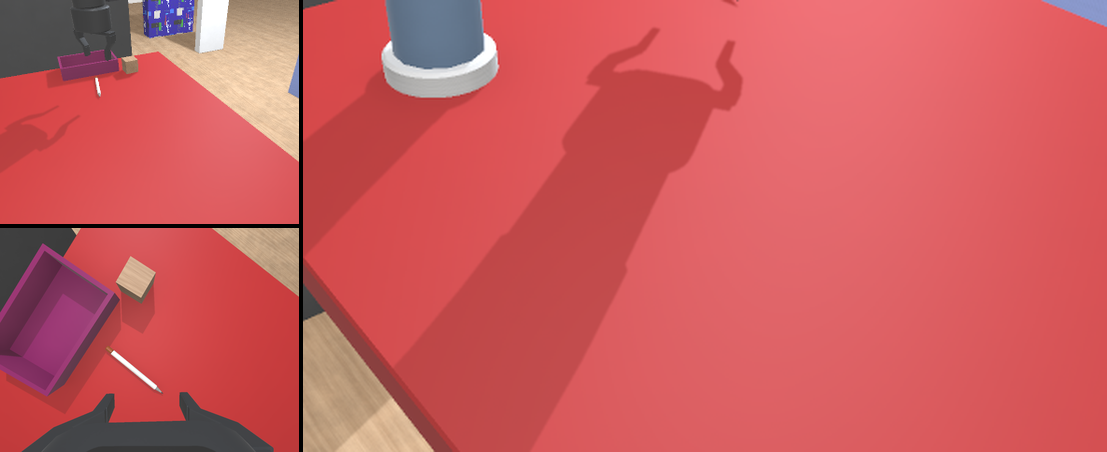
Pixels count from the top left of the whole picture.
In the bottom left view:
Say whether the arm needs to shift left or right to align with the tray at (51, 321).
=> Left.
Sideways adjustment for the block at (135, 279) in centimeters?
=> Left by 1.3 centimeters.
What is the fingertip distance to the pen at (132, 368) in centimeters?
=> Approximately 7.7 centimeters.
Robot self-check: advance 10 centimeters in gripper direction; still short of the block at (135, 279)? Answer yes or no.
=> No.
